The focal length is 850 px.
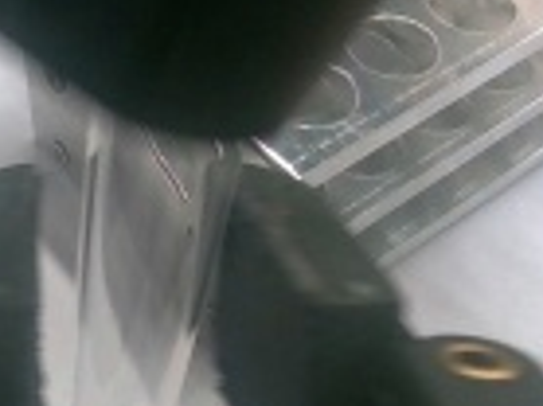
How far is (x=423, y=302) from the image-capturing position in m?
0.237

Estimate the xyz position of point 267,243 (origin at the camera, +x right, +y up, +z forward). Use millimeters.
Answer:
(-1, -4, 88)

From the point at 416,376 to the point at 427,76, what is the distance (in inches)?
4.64

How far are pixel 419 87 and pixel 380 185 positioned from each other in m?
0.029

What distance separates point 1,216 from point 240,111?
0.032 meters

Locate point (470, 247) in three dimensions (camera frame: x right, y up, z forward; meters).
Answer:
(0.053, -0.013, 0.252)

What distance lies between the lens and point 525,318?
239 millimetres

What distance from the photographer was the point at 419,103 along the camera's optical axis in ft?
0.588

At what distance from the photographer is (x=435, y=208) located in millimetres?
239

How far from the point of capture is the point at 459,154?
0.709 feet

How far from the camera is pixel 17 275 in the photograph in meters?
0.083

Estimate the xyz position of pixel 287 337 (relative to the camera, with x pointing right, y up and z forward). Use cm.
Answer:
(0.1, -1.3, 8.3)

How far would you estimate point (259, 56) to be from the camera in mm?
77

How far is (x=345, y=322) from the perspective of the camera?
8.0 centimetres

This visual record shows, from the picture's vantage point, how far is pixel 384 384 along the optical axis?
79 mm

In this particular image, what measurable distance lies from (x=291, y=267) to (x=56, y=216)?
6.62 inches
